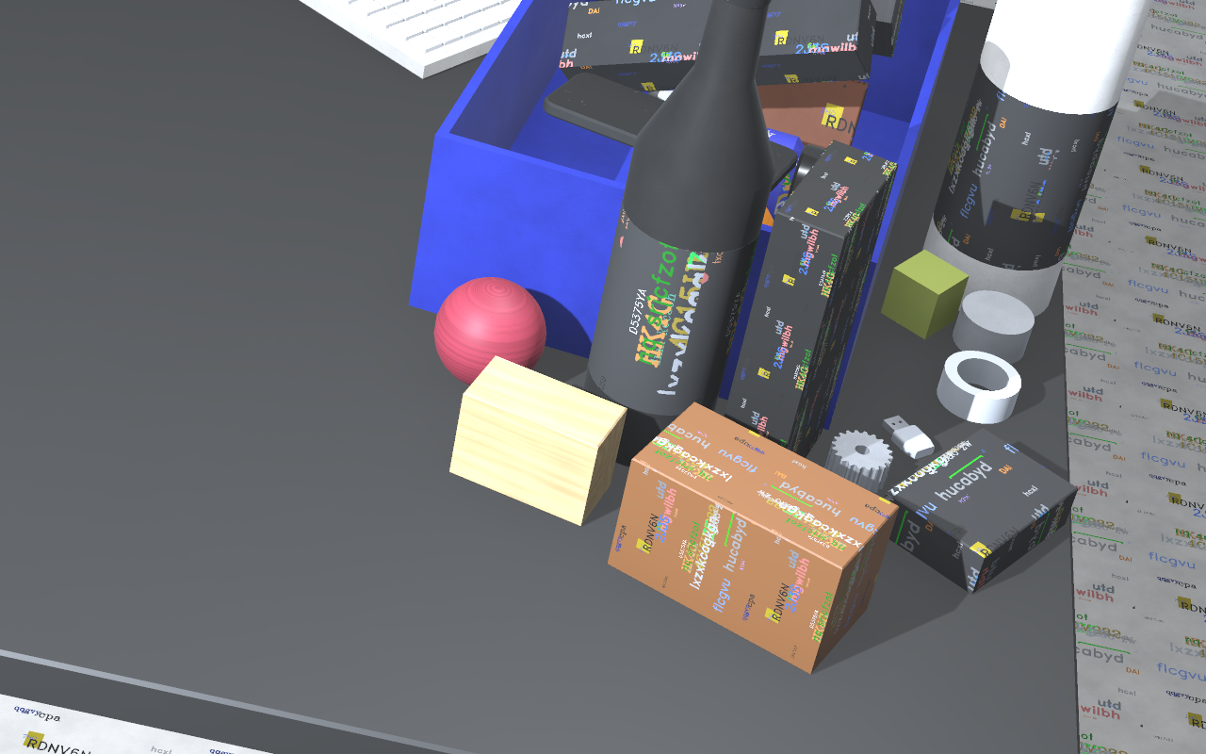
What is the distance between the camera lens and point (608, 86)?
1555mm

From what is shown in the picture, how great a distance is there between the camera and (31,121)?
5.177 ft

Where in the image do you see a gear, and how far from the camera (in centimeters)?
(860,459), 141.5 centimeters

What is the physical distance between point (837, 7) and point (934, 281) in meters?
0.179

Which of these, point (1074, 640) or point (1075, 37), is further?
point (1075, 37)

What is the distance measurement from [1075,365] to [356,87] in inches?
58.39

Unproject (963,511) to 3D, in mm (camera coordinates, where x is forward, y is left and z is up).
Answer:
(1379, -199, -74)

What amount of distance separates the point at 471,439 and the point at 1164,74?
2.443m

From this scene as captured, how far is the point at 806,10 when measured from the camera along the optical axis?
5.017ft

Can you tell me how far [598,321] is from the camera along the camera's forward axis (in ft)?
4.542

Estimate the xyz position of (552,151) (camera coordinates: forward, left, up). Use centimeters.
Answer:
(165.1, 3.3, 14.9)

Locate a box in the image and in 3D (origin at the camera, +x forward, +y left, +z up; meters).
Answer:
(675,31), at (1.556, -0.045, 0.215)

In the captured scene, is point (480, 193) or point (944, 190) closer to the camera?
point (480, 193)

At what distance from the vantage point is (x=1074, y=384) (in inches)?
115.28

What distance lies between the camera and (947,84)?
182.3cm

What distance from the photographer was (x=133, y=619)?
124.1cm

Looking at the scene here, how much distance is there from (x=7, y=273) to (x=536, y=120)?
0.395 metres

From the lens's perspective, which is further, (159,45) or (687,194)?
(159,45)

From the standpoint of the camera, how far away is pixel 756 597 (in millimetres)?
1289
